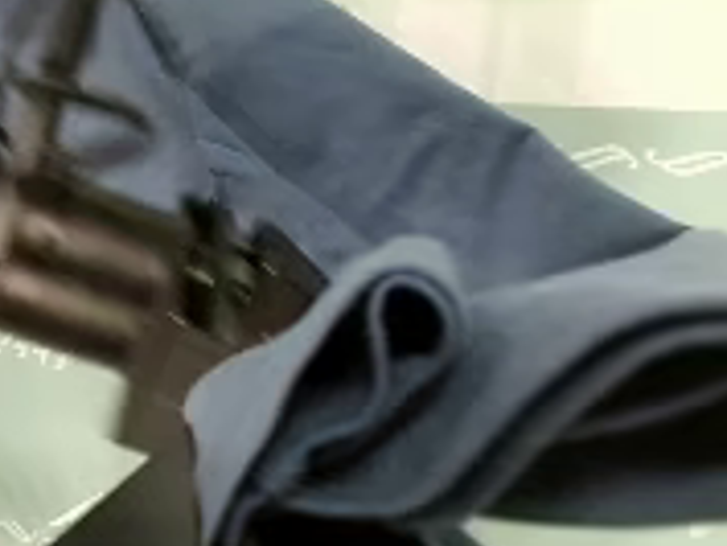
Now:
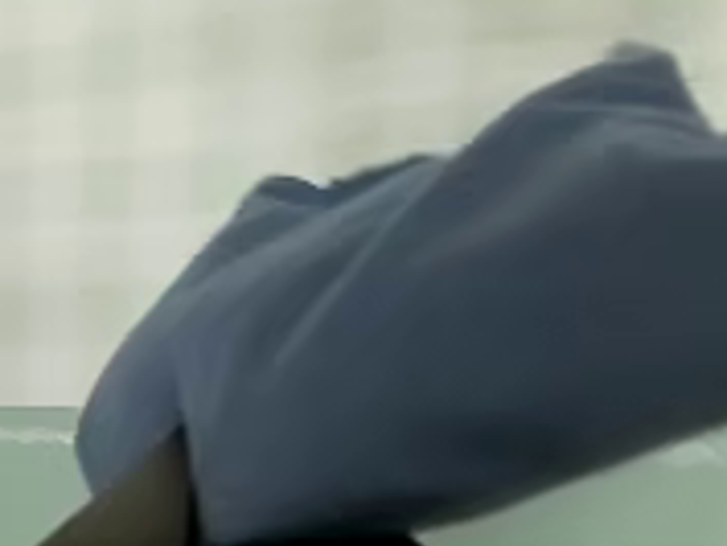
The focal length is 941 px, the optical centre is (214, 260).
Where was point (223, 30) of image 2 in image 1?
out of view
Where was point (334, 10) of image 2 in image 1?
out of view
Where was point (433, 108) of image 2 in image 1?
out of view
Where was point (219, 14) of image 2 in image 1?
out of view
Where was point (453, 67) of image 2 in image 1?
out of view
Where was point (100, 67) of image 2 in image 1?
out of view
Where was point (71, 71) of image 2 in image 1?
out of view
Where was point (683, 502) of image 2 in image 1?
out of view
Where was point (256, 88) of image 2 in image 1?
out of view
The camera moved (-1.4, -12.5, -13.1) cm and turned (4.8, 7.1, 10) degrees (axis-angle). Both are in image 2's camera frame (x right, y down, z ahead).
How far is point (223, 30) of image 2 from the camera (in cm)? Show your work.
Match in image 1: out of view, so can't triangulate
Depth by eye ≈ 55.8 cm
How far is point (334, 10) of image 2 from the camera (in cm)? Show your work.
Match in image 1: out of view, so can't triangulate
Depth by eye ≈ 52.8 cm
